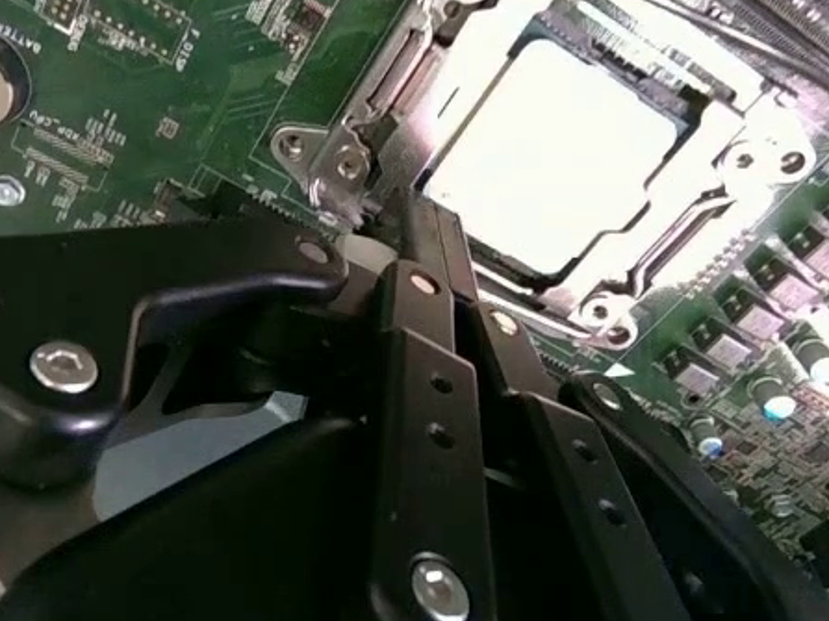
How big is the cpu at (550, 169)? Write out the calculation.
True span ~ 4.4 cm
Edge pixels: (493, 249), (614, 81)
Span in the image = sqrt((614 - 493)**2 + (249 - 81)**2) = 207 px
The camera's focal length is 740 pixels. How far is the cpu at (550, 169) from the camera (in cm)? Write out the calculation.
Depth = focal length * true span / span in the image = 740 * 4.4 / 207 = 15.7 cm
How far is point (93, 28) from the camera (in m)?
0.15
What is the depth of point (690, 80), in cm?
14.8
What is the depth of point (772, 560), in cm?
9.2
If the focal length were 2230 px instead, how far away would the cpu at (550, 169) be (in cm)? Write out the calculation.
Depth = focal length * true span / span in the image = 2230 * 4.4 / 207 = 47.4 cm
